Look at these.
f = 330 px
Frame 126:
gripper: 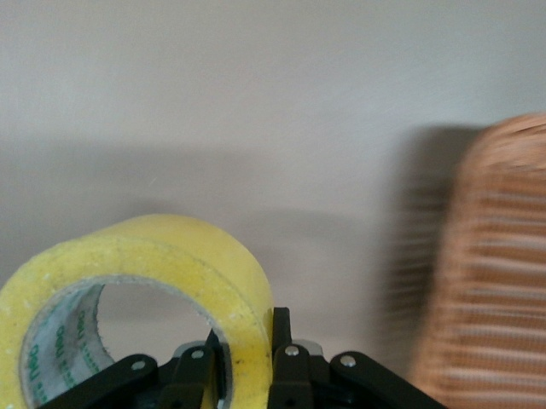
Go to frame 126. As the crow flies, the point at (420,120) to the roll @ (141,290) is 0.276m.
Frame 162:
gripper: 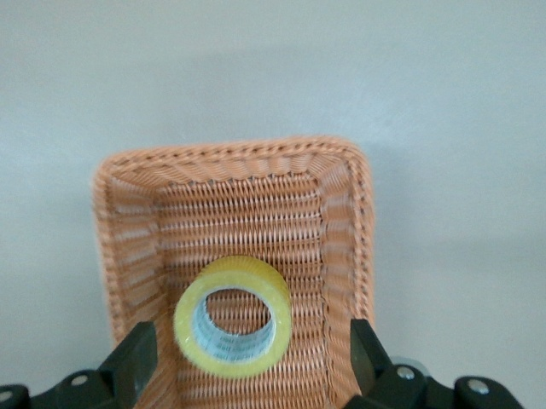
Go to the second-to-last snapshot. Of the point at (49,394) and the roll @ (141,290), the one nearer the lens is the point at (49,394).
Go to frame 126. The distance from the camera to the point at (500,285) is 0.294m.
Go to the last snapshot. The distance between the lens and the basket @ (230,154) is 0.282m.
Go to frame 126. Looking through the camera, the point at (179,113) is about 0.261m away.
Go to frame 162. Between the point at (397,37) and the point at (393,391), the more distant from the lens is the point at (397,37).
